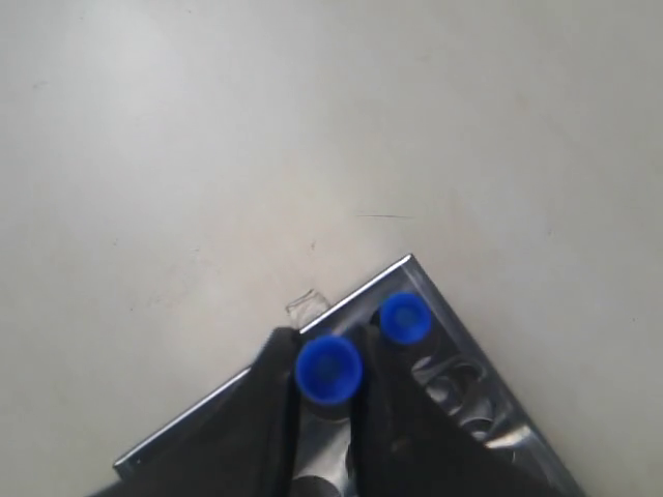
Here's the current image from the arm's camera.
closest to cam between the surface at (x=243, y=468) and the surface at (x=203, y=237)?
the surface at (x=243, y=468)

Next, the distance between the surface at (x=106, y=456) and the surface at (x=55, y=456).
2.5 centimeters

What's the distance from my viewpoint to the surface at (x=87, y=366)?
24.5 centimeters

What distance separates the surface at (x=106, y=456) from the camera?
23.8 centimeters

